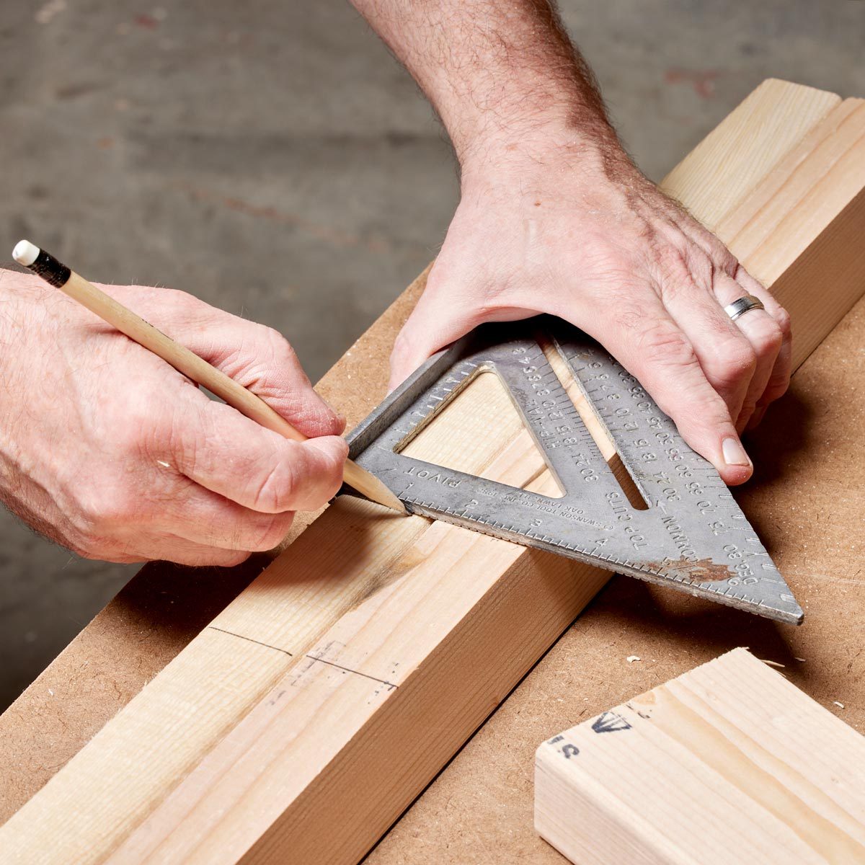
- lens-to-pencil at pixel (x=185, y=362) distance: 0.558 m
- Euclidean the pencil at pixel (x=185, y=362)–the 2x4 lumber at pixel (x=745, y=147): 0.343 m
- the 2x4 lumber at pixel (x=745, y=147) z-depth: 0.772 m
